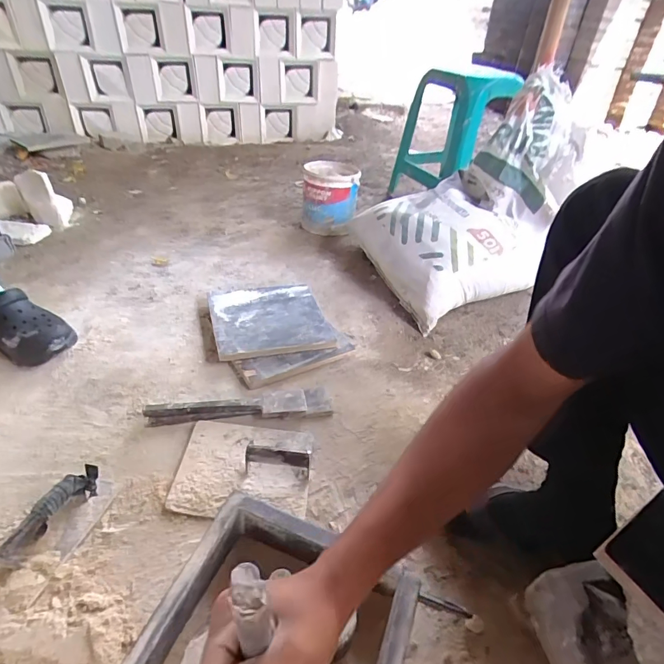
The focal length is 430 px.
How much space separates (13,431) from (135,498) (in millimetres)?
246

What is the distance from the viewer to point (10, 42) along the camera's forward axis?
1.548 m

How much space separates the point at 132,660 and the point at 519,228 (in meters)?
1.094

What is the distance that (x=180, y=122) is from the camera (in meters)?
2.011

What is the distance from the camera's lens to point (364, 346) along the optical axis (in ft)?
3.207

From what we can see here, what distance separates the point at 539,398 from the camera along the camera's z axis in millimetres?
386

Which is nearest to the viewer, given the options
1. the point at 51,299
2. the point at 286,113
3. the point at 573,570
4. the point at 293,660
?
the point at 293,660

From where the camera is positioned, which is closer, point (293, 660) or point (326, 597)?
point (293, 660)

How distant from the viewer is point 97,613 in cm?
51.8

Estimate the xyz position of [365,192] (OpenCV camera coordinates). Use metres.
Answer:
(0.137, -0.574, 1.786)

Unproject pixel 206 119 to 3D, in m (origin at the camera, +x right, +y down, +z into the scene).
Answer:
(-0.596, -1.011, 2.070)

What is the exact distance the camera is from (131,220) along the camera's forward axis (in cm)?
131.9

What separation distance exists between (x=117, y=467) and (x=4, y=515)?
0.148 meters

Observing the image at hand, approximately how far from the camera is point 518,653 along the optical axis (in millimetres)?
528

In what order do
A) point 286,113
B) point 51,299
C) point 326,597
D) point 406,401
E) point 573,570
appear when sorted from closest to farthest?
point 326,597 < point 573,570 < point 406,401 < point 51,299 < point 286,113

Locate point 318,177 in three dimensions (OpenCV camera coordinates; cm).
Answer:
(-4.1, -48.0, 135.4)

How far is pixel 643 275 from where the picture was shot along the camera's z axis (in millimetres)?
274

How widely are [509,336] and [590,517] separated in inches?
21.20

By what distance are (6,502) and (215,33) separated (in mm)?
1901

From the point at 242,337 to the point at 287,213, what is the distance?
769 millimetres

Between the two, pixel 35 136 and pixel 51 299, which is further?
pixel 35 136

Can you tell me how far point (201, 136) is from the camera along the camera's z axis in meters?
2.116

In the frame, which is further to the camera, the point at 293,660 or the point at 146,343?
the point at 146,343
